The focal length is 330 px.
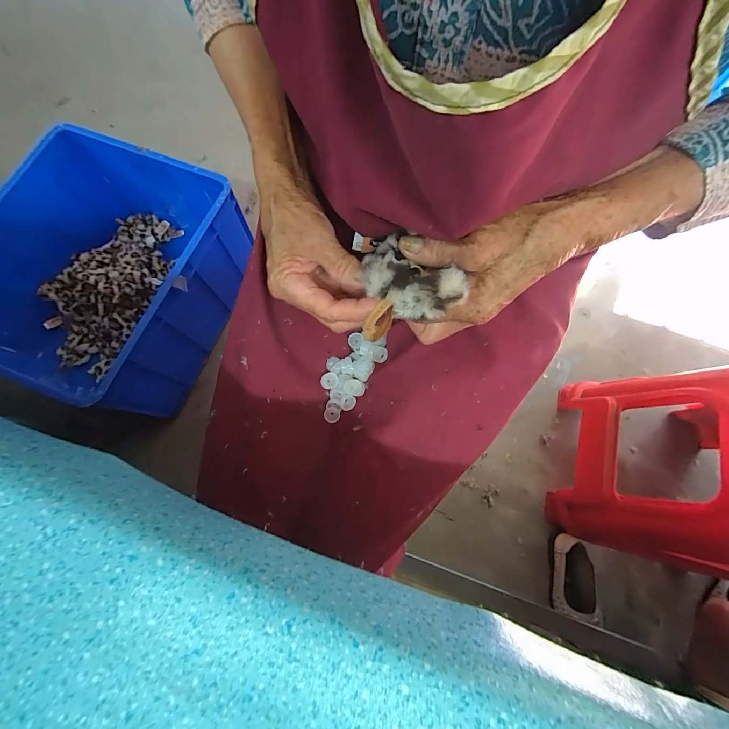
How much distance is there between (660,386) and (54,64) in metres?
2.161

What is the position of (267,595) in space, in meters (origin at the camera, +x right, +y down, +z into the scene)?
(-0.041, 0.098, 0.138)

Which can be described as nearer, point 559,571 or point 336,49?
point 336,49

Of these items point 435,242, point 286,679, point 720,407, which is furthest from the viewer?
point 720,407

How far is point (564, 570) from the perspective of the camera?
2.488ft

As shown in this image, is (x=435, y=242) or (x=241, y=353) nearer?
(x=435, y=242)

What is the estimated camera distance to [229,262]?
869mm

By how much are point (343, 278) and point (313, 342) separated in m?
0.102

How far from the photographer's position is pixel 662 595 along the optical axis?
794 mm

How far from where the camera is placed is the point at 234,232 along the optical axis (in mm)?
853

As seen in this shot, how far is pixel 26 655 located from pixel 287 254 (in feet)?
0.783

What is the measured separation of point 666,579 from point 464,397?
0.973 meters

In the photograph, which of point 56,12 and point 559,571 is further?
point 56,12

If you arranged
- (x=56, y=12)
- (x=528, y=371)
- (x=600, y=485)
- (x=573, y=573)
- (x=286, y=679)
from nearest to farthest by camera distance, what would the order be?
(x=286, y=679)
(x=528, y=371)
(x=600, y=485)
(x=573, y=573)
(x=56, y=12)

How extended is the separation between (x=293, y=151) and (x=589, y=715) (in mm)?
369

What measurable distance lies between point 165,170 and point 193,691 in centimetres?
113.6

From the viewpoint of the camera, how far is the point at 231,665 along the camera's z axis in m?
0.129

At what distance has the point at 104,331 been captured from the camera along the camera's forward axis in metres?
0.908

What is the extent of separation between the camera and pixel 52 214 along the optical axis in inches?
33.16

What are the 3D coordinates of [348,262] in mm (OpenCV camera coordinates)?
(-12, -78, 247)

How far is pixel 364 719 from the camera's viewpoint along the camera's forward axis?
126 millimetres

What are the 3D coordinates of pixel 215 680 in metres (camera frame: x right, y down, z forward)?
(-0.059, 0.124, 0.128)

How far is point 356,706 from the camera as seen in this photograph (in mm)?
127
